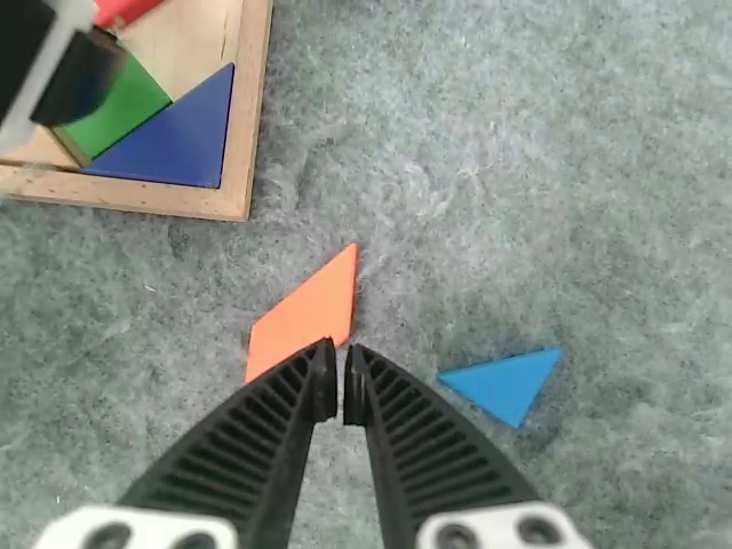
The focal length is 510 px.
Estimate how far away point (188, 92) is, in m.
0.189
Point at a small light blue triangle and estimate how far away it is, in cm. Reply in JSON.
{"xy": [504, 382], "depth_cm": 19.2}
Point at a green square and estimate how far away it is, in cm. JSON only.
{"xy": [113, 109], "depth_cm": 18.3}
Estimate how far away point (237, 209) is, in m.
0.186
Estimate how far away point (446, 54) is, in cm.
21.2
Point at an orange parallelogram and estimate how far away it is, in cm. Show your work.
Pixel: (307, 311)
Endpoints: (245, 377), (355, 286)
Apparent span = sqrt((355 - 245)**2 + (377 - 286)**2) = 143 px
True span ~ 5.0 cm
Distance = focal length * true span / apparent span = 510 * 5.0 / 143 = 17.8 cm
